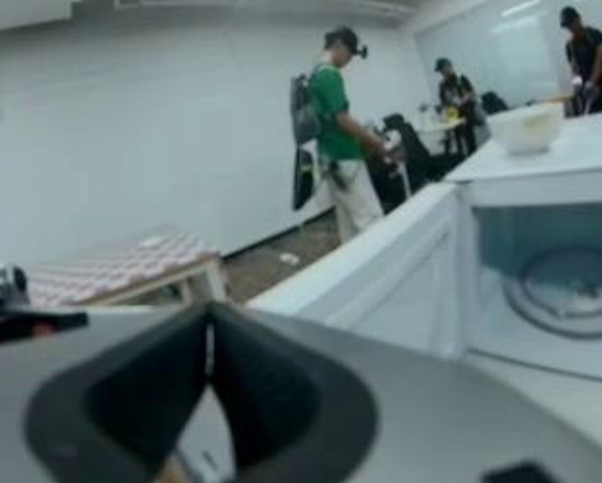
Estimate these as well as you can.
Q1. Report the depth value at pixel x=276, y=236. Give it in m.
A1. Roughly 3.482 metres.

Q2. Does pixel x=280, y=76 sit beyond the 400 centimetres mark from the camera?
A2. Nope.

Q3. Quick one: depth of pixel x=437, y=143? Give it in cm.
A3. It's 377.5 centimetres away.

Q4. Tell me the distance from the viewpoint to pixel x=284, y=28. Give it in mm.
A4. Its depth is about 3166 millimetres.

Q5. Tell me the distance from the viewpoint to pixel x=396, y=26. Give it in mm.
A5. 4582 millimetres, roughly.

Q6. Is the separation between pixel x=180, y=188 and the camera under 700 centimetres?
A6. Yep.

